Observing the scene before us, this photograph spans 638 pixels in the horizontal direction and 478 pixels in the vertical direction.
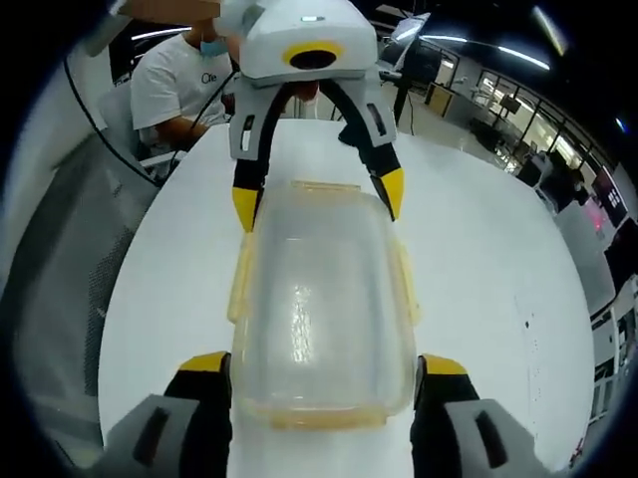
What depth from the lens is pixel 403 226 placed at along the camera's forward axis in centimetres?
26.4

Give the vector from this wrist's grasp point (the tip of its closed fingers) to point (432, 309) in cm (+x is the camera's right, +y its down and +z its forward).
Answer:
(11.3, 0.7, 7.6)

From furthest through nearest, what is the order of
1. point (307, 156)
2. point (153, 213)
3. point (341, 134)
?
point (341, 134) > point (307, 156) > point (153, 213)

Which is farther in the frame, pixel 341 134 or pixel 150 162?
pixel 150 162

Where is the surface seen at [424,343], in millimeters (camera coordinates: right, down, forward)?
(107, 92, 182)

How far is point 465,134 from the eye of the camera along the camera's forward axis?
3.015 metres

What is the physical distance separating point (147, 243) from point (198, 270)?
10.5cm

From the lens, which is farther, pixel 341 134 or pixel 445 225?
pixel 341 134

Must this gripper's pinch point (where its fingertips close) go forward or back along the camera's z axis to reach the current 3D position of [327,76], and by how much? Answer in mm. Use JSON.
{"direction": "back", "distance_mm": 27}

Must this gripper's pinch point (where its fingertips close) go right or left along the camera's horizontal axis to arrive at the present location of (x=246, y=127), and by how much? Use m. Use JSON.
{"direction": "left", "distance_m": 0.065}

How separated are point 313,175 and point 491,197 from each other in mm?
420

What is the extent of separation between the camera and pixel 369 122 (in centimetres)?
12.7

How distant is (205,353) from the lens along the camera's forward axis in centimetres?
15.8

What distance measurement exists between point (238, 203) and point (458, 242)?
11.43 inches

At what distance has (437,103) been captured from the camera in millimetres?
3162

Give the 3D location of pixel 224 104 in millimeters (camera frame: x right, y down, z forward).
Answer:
(-421, -662, 684)

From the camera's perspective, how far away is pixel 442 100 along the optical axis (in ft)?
9.893

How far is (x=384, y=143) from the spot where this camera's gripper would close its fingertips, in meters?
0.142

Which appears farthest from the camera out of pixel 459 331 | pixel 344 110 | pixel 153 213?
pixel 153 213

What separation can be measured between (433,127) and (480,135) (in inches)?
71.10

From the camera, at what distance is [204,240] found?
0.224 metres

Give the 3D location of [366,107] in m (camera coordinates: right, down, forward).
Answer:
(0.033, -0.104, 0.120)

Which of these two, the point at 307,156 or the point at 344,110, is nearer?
the point at 344,110

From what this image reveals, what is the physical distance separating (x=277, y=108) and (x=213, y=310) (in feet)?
0.616

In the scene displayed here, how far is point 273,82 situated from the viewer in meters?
0.104

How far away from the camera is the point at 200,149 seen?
13.31 inches

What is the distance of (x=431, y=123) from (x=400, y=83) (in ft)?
11.121
